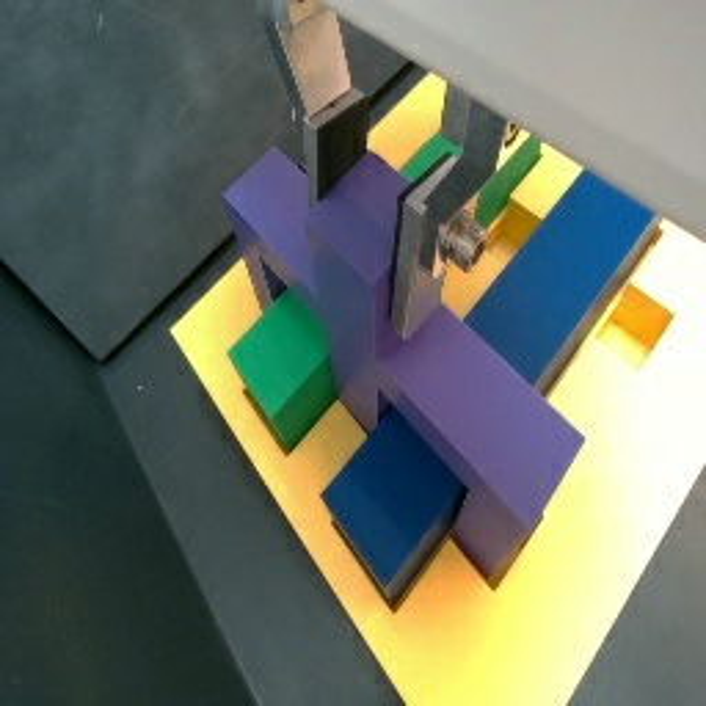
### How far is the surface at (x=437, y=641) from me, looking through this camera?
About 16.8 cm from the camera.

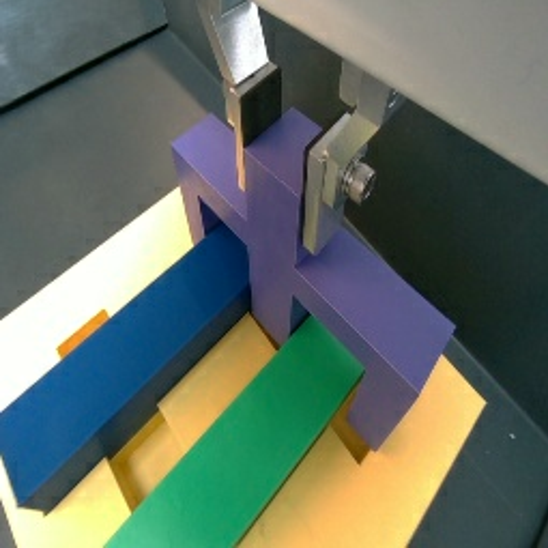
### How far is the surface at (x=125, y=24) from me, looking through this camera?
About 40.7 cm from the camera.

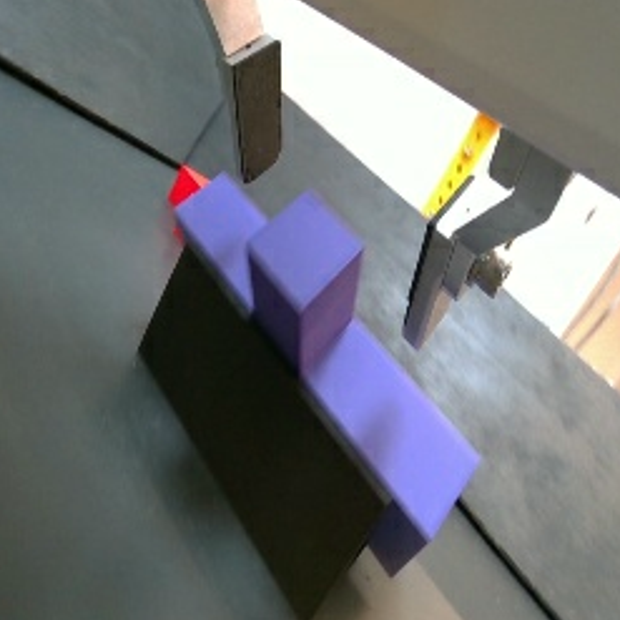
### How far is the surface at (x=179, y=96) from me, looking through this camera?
About 49.5 cm from the camera.

